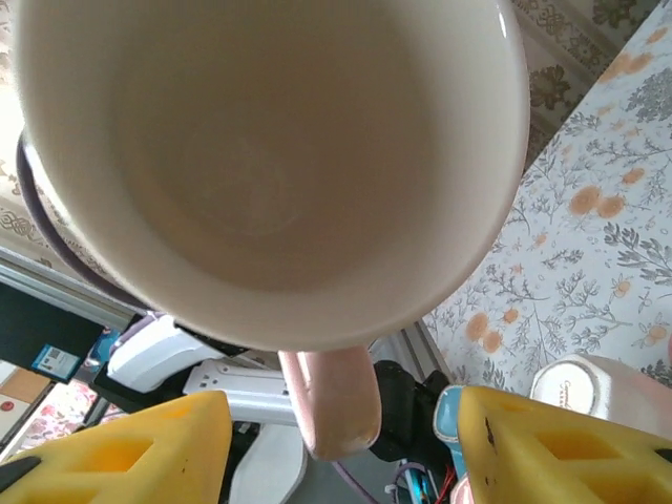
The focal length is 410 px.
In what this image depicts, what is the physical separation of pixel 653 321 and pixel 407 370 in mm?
350

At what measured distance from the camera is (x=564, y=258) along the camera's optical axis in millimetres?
467

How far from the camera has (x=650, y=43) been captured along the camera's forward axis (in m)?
0.516

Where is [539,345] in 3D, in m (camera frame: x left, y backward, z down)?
(-0.215, -0.438, 0.101)

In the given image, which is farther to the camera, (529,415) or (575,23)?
(575,23)

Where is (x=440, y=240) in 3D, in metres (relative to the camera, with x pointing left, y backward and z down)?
(-0.019, -0.077, -0.002)

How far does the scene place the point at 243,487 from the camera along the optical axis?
0.962 metres

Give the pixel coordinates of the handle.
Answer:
[330, 405]

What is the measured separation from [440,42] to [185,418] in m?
0.083

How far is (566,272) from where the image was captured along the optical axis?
0.453 m

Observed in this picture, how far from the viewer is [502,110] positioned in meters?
0.072

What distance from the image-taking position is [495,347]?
19.48 inches

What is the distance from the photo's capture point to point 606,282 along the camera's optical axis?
40.4 cm

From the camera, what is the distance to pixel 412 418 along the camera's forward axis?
0.426 m

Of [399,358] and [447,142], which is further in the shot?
[399,358]

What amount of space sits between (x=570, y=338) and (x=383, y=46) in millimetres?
418

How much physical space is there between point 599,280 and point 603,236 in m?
0.054

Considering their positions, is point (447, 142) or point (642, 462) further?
point (447, 142)
